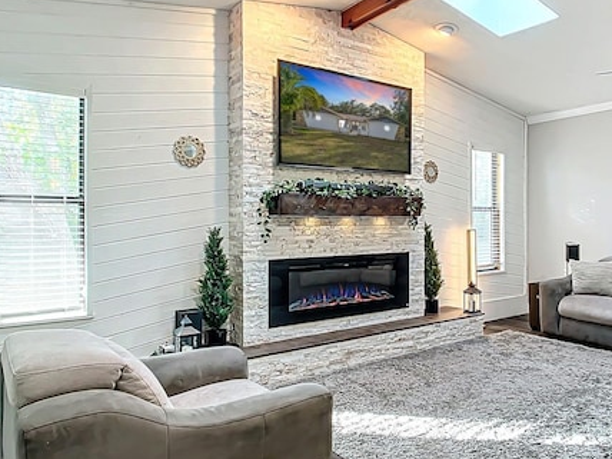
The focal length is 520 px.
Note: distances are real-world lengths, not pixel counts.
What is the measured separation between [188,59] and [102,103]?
835mm

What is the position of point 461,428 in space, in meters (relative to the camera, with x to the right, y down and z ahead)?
(1.00, 1.26, 3.33)

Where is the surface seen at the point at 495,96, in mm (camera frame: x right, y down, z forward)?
(2488, -1746, 6589)

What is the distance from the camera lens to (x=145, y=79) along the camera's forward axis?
4349 mm

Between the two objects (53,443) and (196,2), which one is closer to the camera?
(53,443)

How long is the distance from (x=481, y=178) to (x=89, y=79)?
15.8ft

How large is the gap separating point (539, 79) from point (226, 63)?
3557 millimetres

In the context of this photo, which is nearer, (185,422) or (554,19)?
(185,422)

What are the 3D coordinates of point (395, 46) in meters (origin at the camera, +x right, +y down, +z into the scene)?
(0.96, -1.95, 5.41)

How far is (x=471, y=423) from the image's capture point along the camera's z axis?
3392 millimetres

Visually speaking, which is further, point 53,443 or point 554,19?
point 554,19

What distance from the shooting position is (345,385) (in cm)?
425

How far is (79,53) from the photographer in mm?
4073

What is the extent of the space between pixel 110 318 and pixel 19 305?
0.64m

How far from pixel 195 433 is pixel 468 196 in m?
5.34

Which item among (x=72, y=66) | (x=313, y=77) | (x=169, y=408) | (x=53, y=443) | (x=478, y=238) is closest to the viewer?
(x=53, y=443)

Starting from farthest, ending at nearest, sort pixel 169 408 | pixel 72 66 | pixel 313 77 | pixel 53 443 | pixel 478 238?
pixel 478 238 → pixel 313 77 → pixel 72 66 → pixel 169 408 → pixel 53 443

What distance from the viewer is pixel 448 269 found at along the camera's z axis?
20.7 feet

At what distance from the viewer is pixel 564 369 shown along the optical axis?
4.51 m

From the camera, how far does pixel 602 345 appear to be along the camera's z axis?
5.32m

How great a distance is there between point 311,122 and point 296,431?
3234 millimetres

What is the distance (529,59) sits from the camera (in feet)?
17.2

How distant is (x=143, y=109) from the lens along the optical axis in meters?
4.35
